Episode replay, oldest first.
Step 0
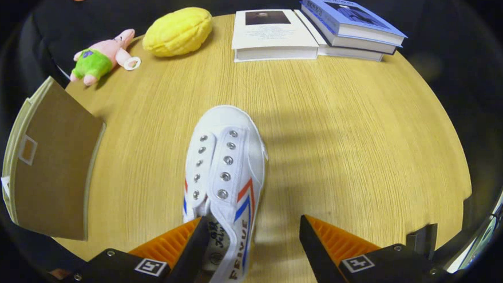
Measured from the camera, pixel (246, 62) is 354 millimeters away.
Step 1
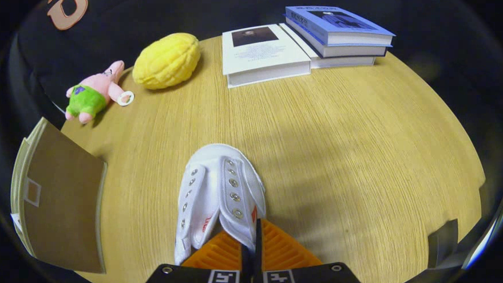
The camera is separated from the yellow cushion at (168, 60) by 335 millimeters.
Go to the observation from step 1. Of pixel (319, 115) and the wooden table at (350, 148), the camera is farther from pixel (319, 115).
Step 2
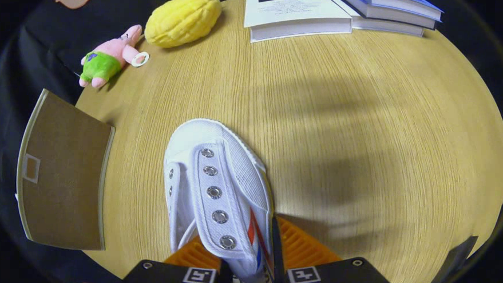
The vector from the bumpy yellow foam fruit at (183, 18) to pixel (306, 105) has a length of 291 millimeters.
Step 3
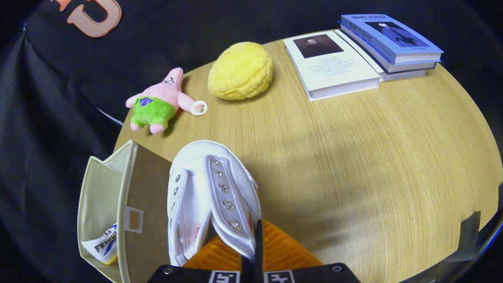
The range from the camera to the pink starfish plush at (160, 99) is 465 millimeters.
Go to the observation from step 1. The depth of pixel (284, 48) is 367 millimeters.
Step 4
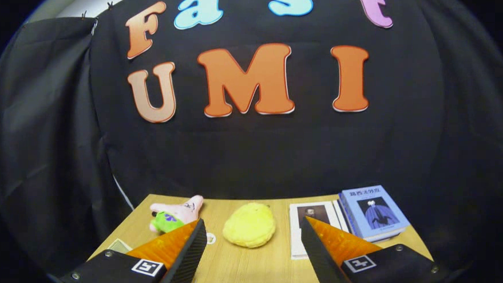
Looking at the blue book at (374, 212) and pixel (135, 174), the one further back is pixel (135, 174).
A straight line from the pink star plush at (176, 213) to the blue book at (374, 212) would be 603 millimeters long.
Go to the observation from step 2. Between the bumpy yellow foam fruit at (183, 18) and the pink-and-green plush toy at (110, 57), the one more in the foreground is the bumpy yellow foam fruit.
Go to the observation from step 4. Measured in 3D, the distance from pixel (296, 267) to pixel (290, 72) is 683 millimeters.
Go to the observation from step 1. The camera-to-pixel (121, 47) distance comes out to 504 millimeters.
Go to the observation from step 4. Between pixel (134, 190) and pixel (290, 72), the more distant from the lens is pixel (134, 190).
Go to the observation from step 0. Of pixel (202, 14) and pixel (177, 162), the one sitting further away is pixel (202, 14).
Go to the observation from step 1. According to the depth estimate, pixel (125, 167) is 297 millimeters from the camera.
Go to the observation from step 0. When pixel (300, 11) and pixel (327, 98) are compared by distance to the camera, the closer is pixel (327, 98).
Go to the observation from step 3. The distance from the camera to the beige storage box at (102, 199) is 306 millimeters.
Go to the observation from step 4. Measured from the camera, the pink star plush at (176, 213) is 520 millimeters away.
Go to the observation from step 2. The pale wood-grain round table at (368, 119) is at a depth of 183 millimeters.
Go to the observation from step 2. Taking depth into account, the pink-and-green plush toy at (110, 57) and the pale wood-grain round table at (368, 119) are 572 millimeters apart.
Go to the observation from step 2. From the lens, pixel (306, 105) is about 210 millimeters away.
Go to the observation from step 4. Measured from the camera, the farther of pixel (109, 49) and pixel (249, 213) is pixel (109, 49).
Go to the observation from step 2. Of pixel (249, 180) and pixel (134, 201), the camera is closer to pixel (249, 180).
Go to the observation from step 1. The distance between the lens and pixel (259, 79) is 361 millimeters.
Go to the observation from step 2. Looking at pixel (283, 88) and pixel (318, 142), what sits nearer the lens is pixel (318, 142).
